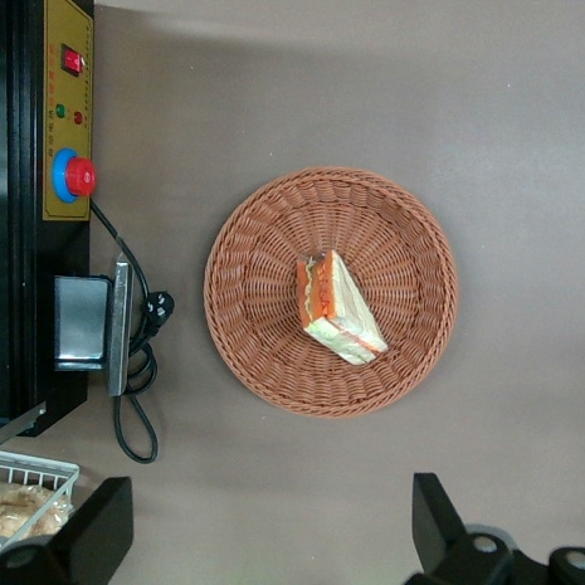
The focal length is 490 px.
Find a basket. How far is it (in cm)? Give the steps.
Pixel: (249, 244)
Endpoints: (204, 291), (457, 291)
Size in pixels = 457 - 204 = 253 px
True size ~ 29.2 cm
Distance from the camera = focal length * true size / size in pixels = 490 * 29.2 / 253 = 56.6 cm
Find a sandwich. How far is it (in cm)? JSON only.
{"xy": [335, 308], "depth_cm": 48.8}
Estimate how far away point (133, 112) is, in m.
0.585
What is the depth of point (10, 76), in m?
0.453
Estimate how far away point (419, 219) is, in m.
0.555
